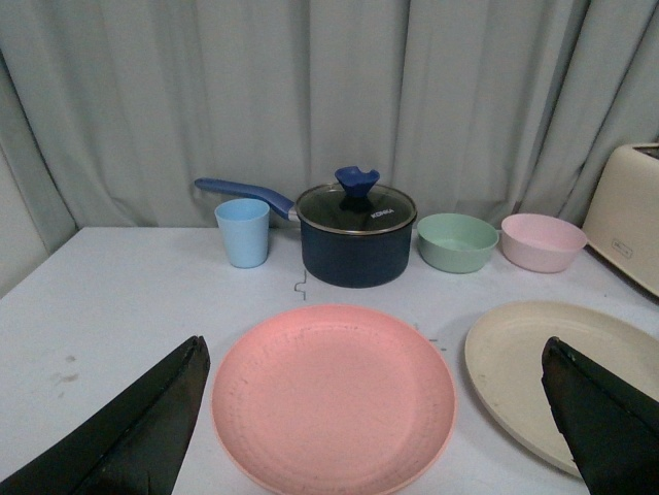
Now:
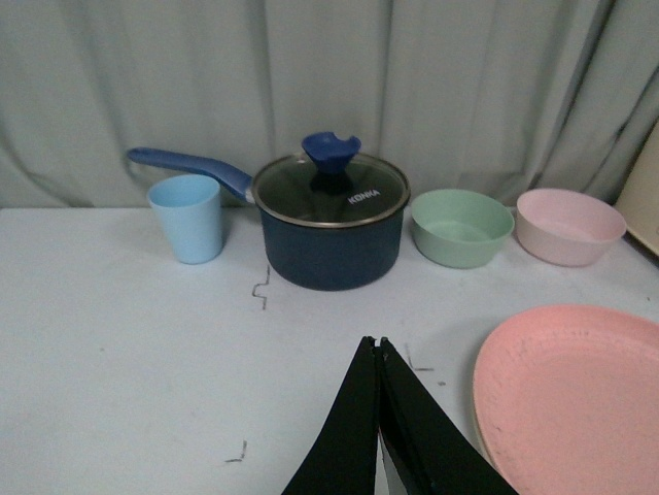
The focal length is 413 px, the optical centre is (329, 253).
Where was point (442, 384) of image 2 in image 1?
[443, 349]
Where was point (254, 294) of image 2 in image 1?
[296, 289]
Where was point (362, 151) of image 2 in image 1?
[380, 182]
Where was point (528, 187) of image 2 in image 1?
[511, 212]
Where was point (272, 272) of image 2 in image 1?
[308, 275]
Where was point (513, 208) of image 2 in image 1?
[500, 229]
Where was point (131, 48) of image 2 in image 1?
[207, 105]
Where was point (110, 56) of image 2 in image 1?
[191, 110]
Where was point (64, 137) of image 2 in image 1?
[147, 169]
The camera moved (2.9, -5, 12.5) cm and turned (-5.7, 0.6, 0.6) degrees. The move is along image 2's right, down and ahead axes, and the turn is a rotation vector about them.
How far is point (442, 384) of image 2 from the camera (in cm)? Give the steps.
Match in image 1: (443, 349)
Lens distortion: small
Corrected for the turn = (443, 349) rotated by (5.7, -0.6, -0.6) degrees = (437, 305)
Disparity in y = 305 - 384 = -79 px
Pixels from centre = 305 - 253 = 52 px
Depth = (focal length · move down - pixels from centre · move ahead) / disparity = (413 · (-5) - 52 · 12.5) / (-79) = (-2065 - 650) / (-79) = -2715 / (-79) = 34.4 cm
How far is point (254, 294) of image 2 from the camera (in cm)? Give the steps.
Match in image 1: (296, 289)
Lens distortion: small
Corrected for the turn = (296, 289) rotated by (5.7, -0.6, -0.6) degrees = (292, 248)
Disparity in y = 248 - 294 = -46 px
Pixels from centre = 248 - 253 = -5 px
Depth = (focal length · move down - pixels from centre · move ahead) / disparity = (413 · (-5) - (-5) · 12.5) / (-46) = (-2065 - (-62.5)) / (-46) = -2002.5 / (-46) = 43.5 cm
